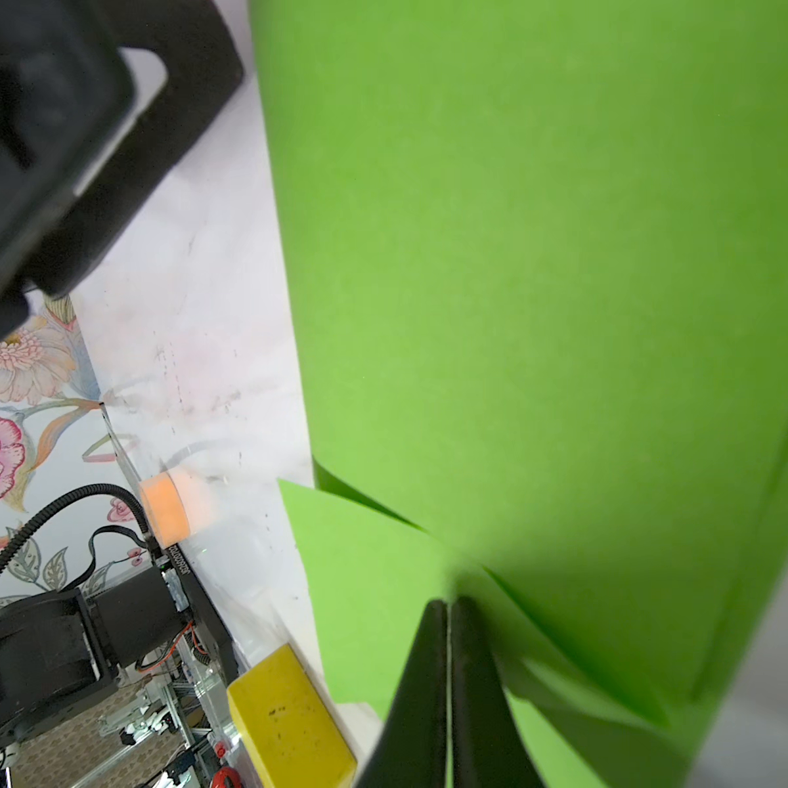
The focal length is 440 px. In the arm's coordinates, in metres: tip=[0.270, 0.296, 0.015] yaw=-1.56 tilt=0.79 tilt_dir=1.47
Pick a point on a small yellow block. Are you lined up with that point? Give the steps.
Small yellow block: pixel (301, 756)
Spot straight below the gripper: (448, 616)
Gap right in the picture ≈ -0.072 m
Gap up in the picture ≈ -0.125 m
Picture right, in the arm's axes = (cos(yaw), sin(yaw)) = (cos(-1.56), sin(-1.56)) = (0.011, -1.000)
Picture up, in the arm's axes = (-sin(yaw), cos(yaw)) = (1.000, 0.011)
Move = gap right × picture right + gap up × picture up = -0.072 × (0.011, -1.000) + (-0.125) × (1.000, 0.011) = (-0.126, 0.071) m
New position = tip + move = (0.270, 0.296) + (-0.126, 0.071) = (0.144, 0.367) m
Distance to move = √((-0.126)² + 0.071²) = 0.145 m
Lined up (within 0.02 m)? 0.145 ≥ 0.02, so no
